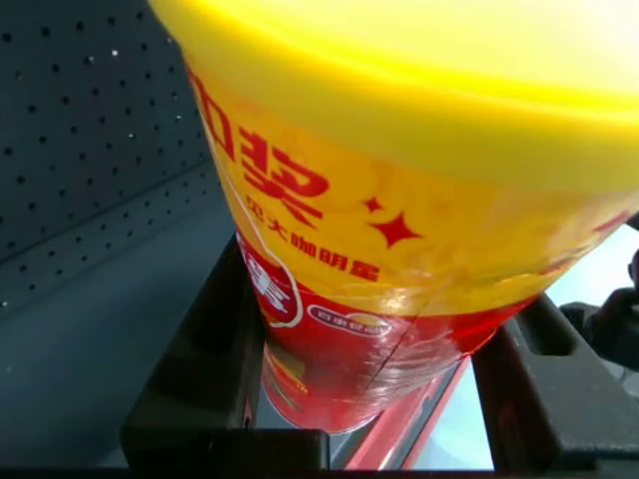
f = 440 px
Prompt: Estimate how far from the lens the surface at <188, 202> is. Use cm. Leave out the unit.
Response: 48.2

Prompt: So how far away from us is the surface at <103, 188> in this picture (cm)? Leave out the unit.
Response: 38.2

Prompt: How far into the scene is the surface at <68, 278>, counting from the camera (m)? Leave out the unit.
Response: 0.386

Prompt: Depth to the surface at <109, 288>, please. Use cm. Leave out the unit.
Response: 38.8

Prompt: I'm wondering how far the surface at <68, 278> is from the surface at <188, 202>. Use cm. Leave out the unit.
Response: 14.5

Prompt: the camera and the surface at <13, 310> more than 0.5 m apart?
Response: No

